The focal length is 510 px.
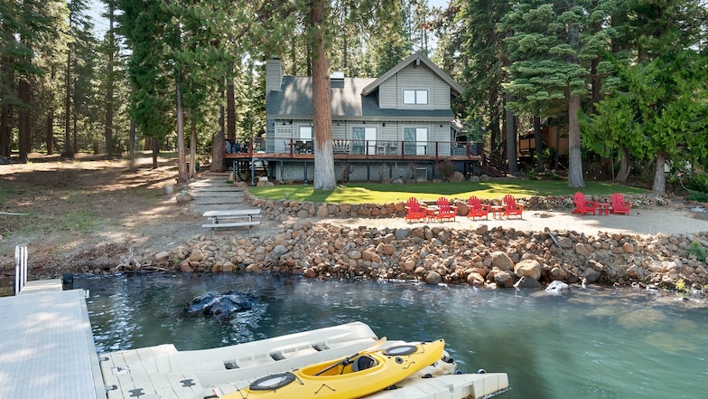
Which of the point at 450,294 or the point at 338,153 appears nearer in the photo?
the point at 450,294

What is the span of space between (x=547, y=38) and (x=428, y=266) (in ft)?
46.0

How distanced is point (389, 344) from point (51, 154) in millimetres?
41041

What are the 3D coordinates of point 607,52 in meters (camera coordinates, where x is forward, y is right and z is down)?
(22.61, 12.00, -6.91)

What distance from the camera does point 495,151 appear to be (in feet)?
120

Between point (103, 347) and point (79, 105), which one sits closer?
point (103, 347)

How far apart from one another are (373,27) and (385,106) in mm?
8784

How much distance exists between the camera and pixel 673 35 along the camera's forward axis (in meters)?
20.4

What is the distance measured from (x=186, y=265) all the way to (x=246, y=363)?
355 inches

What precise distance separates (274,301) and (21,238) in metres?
10.4

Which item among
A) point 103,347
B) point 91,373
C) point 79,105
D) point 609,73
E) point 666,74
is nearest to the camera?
point 91,373

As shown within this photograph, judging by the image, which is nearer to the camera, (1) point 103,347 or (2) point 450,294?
(1) point 103,347

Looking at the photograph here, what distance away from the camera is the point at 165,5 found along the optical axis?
2430 cm

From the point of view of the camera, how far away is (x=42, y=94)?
37.2 metres

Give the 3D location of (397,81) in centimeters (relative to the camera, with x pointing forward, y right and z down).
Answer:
(3060, 274, -725)

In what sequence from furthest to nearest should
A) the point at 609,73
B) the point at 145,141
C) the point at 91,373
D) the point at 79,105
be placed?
the point at 145,141
the point at 79,105
the point at 609,73
the point at 91,373

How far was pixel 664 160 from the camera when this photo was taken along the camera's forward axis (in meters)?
21.9

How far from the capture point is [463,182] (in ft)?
93.2

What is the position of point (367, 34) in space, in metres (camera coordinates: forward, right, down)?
(23.17, 0.64, -7.69)

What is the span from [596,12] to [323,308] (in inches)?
745

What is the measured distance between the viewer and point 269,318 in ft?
39.9

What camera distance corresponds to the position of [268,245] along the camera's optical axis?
58.3 feet

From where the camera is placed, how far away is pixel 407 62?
29823 millimetres
